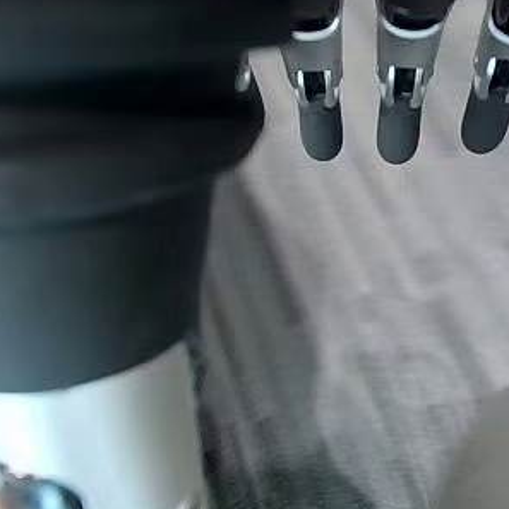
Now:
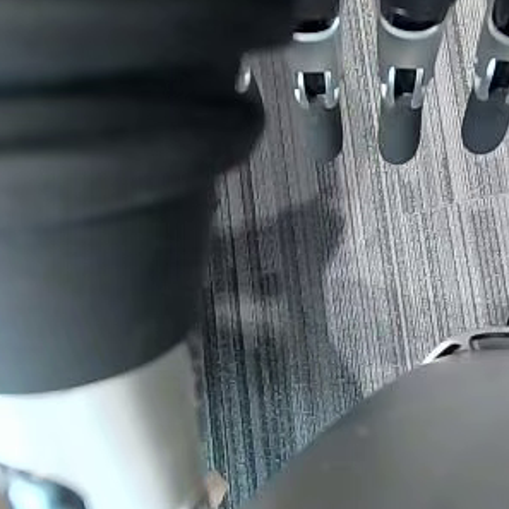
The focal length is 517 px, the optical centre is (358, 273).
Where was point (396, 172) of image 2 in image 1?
[373, 288]
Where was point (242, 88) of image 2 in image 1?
on the gripper
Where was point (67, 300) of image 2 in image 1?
on the gripper
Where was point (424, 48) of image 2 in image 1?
on the gripper
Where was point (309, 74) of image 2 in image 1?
on the gripper
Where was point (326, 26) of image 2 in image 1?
on the gripper
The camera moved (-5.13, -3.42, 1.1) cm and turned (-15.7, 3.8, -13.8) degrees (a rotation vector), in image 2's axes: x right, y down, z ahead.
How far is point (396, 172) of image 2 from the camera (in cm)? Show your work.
In image 1: (373, 288)
Lens distortion: small
Without the rotation = (373, 288) rotated by (15.7, -3.8, 13.8) degrees = (352, 144)
Parallax in x = 352 - 396 = -44 px
Pixels from centre = 352 - 358 = -6 px
Depth = (focal length * move right - pixels from centre * move ahead) / parallax = (517 * (-5.13) - (-6) * 1.1) / (-44) = (-2652.21 - (-6.6)) / (-44) = -2645.61 / (-44) = 60.1 cm
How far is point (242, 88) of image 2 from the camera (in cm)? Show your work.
In image 1: it moves with the camera, so can't triangulate
Depth by eye ~ 6.0 cm
